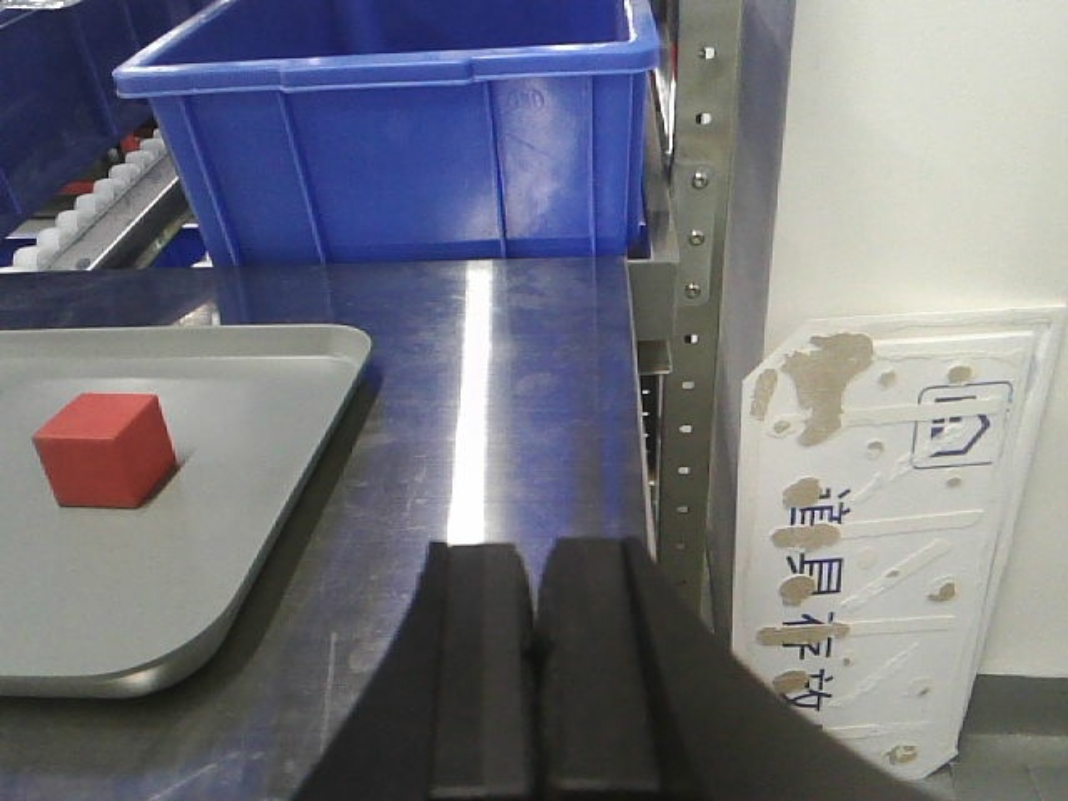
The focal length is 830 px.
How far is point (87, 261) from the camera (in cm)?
67.1
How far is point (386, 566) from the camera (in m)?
0.31
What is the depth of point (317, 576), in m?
0.31
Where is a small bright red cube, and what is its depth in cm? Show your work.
Location: (105, 448)
Edges: (104, 392), (104, 508)
Span in pixels = 508 - 392 = 116 px
Physical span ≈ 4.9 cm
Depth = focal length * physical span / span in pixels = 830 * 4.9 / 116 = 35.1 cm
